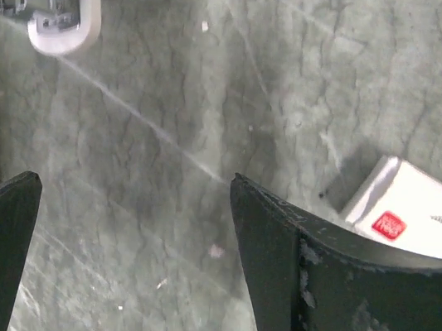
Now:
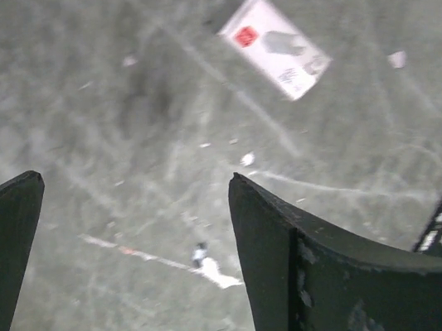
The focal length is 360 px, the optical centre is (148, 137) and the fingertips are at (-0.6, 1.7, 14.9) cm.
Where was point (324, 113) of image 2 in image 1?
out of view
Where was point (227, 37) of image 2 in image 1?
[358, 226]
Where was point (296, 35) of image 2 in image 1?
out of view
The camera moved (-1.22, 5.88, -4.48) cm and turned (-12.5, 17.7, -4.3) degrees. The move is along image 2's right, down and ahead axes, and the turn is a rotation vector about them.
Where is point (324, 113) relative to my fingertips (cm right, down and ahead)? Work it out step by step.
In image 1: out of view, so can't triangulate
Depth ≈ 21.9 cm
Right of the camera = (x - centre x) * depth / focal length = (324 - 148) * 21.9 / 360 = 10.7 cm
Down from the camera = (y - centre y) * depth / focal length = (113 - 137) * 21.9 / 360 = -1.5 cm
Offset = (right, down, depth) - fingertips = (10.7, -1.5, 21.9) - (-0.6, 1.7, 14.9) = (11.3, -3.2, 7.0) cm
Between the fingers? no
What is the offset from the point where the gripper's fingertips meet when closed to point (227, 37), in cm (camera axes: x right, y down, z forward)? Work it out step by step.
In image 1: (358, 226)
Lens distortion: small
Corrected for the turn = (358, 226) rotated by (12.5, -17.7, 4.3) degrees = (221, 149)
Parallax in y = 149 - 37 = 112 px
Pixels from centre = 149 - 137 = 12 px
Depth = (focal length * move down - pixels from centre * move ahead) / parallax = (360 * 5.88 - 12 * (-4.48)) / 112 = (2116.8 - (-53.76)) / 112 = 2170.56 / 112 = 19.4 cm
Right of the camera = (x - centre x) * depth / focal length = (227 - 148) * 19.4 / 360 = 4.3 cm
Down from the camera = (y - centre y) * depth / focal length = (37 - 137) * 19.4 / 360 = -5.4 cm
Offset = (right, down, depth) - fingertips = (4.3, -5.4, 19.4) - (-0.6, 1.7, 14.9) = (4.9, -7.1, 4.5) cm
Between the fingers? no
